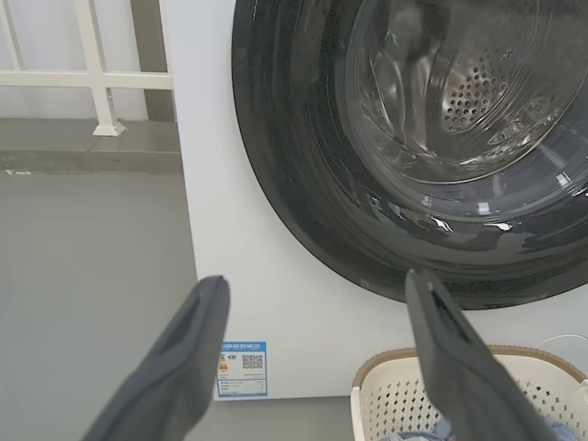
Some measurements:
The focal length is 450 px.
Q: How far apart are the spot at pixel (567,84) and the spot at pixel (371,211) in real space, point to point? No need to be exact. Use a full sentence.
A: Taking depth into account, the spot at pixel (567,84) and the spot at pixel (371,211) are 24 cm apart.
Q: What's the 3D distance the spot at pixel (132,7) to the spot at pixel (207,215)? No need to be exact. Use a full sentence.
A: The estimated distance from the spot at pixel (207,215) to the spot at pixel (132,7) is 84 cm.
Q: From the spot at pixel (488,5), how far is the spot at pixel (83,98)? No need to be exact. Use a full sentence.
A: A string stretched from the spot at pixel (488,5) to the spot at pixel (83,98) would measure 116 cm.
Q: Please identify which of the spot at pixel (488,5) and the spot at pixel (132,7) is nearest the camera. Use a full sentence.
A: Comparing the spot at pixel (488,5) and the spot at pixel (132,7), the smaller distance from the camera belongs to the spot at pixel (488,5).
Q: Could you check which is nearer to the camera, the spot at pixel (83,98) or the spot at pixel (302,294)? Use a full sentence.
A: Depth-wise, of the spot at pixel (83,98) and the spot at pixel (302,294), the nearer is the spot at pixel (302,294).
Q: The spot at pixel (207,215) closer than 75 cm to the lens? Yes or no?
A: Yes.
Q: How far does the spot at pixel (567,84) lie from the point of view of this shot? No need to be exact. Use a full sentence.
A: The distance from the camera to the spot at pixel (567,84) is 44 cm.
